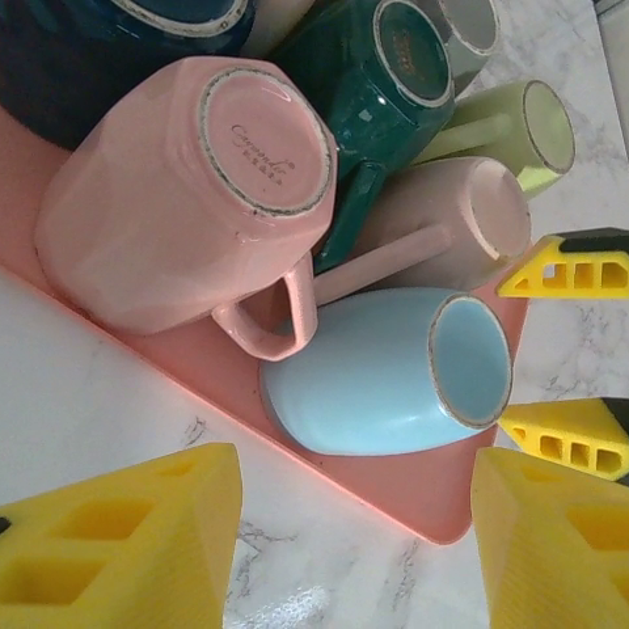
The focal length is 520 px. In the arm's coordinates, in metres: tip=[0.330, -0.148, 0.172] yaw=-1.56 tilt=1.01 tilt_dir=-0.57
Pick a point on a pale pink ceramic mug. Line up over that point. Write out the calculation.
Pale pink ceramic mug: pixel (447, 226)
Going straight down, the gripper lands at: (106, 456)
Offset right in the image: about 0.108 m
Offset up in the image: about 0.106 m
Image right, in the arm's axes = (cos(yaw), sin(yaw)) = (cos(-1.56), sin(-1.56)) = (0.011, -1.000)
Image up, in the arm's axes = (-sin(yaw), cos(yaw)) = (1.000, 0.011)
Move = offset right * image right + offset up * image up = 0.108 * (0.011, -1.000) + 0.106 * (1.000, 0.011) = (0.107, -0.107) m
Goal = tip + move = (0.330, -0.148) + (0.107, -0.107) = (0.437, -0.255) m
Distance to move = sqrt(0.107^2 + (-0.107)^2) = 0.151 m
Lined up before moving (within 0.02 m)? 0.151 >= 0.02, so no
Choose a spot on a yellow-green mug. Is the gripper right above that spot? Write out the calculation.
Yellow-green mug: pixel (516, 123)
Going straight down, the gripper lands at: (106, 456)
Offset right in the image: about 0.159 m
Offset up in the image: about 0.179 m
Image right, in the arm's axes = (cos(yaw), sin(yaw)) = (cos(-1.56), sin(-1.56)) = (0.011, -1.000)
Image up, in the arm's axes = (-sin(yaw), cos(yaw)) = (1.000, 0.011)
Move = offset right * image right + offset up * image up = 0.159 * (0.011, -1.000) + 0.179 * (1.000, 0.011) = (0.181, -0.157) m
Goal = tip + move = (0.330, -0.148) + (0.181, -0.157) = (0.511, -0.305) m
Distance to move = sqrt(0.181^2 + (-0.157)^2) = 0.240 m
Lined up (within 0.02 m)? 0.240 >= 0.02, so no
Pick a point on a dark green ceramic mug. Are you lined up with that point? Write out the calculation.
Dark green ceramic mug: pixel (368, 62)
Going straight down, the gripper lands at: (106, 456)
Offset right in the image: about 0.043 m
Offset up in the image: about 0.147 m
Image right, in the arm's axes = (cos(yaw), sin(yaw)) = (cos(-1.56), sin(-1.56)) = (0.011, -1.000)
Image up, in the arm's axes = (-sin(yaw), cos(yaw)) = (1.000, 0.011)
Move = offset right * image right + offset up * image up = 0.043 * (0.011, -1.000) + 0.147 * (1.000, 0.011) = (0.147, -0.041) m
Goal = tip + move = (0.330, -0.148) + (0.147, -0.041) = (0.477, -0.189) m
Distance to move = sqrt(0.147^2 + (-0.041)^2) = 0.153 m
Lined up (within 0.02 m)? 0.153 >= 0.02, so no
